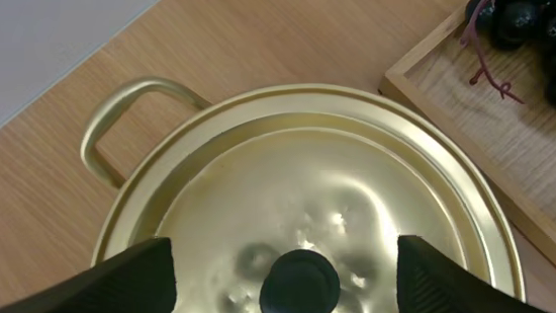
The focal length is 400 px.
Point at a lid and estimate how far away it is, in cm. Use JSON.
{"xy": [327, 170], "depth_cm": 16.4}
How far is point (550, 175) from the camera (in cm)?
22.2
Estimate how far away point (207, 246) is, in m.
0.16
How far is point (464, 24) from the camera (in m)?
0.23
